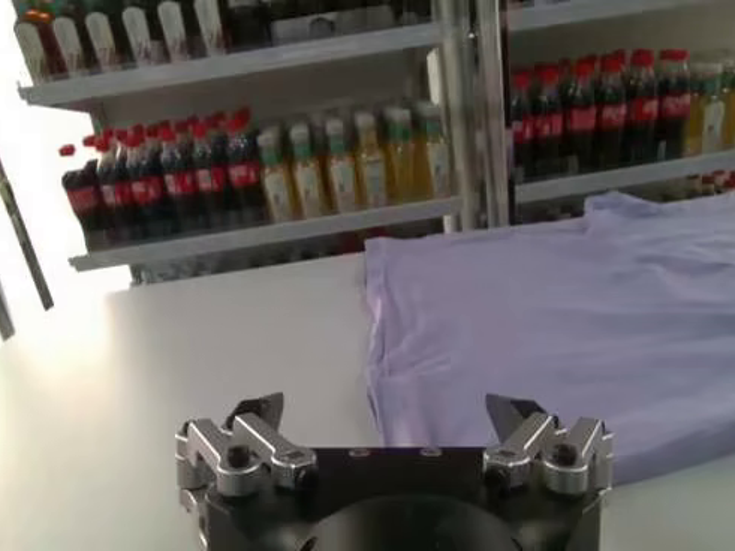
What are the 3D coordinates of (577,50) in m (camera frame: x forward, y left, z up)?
(1.368, -0.579, 0.622)

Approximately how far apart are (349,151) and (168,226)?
444 millimetres

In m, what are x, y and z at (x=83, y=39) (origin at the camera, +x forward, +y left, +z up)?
(0.995, 0.585, 0.484)

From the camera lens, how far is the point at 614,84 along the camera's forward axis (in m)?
1.083

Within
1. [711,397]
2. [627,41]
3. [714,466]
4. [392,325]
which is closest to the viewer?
[714,466]

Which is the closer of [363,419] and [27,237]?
[363,419]

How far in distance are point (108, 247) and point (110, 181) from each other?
15.2cm

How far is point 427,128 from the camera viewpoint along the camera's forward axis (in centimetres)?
108.3

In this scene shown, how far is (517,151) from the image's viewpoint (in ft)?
3.622

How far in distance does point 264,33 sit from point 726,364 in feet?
3.322

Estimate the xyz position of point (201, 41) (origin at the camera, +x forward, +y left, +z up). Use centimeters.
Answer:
(101.6, 34.7, 48.7)

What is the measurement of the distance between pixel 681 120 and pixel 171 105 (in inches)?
49.73

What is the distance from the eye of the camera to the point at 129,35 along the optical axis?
3.258 feet

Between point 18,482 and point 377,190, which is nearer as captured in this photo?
point 18,482

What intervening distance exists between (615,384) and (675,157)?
1.057m

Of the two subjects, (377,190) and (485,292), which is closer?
(485,292)

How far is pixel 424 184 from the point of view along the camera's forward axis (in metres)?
1.127

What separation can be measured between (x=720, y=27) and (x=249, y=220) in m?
1.423

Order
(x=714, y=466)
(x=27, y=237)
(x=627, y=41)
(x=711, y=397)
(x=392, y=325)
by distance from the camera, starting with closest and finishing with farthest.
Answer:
(x=714, y=466)
(x=711, y=397)
(x=392, y=325)
(x=27, y=237)
(x=627, y=41)

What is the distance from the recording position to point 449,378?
0.332 metres

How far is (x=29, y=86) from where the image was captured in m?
1.005

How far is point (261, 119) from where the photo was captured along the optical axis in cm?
135.0

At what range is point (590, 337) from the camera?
0.353 metres
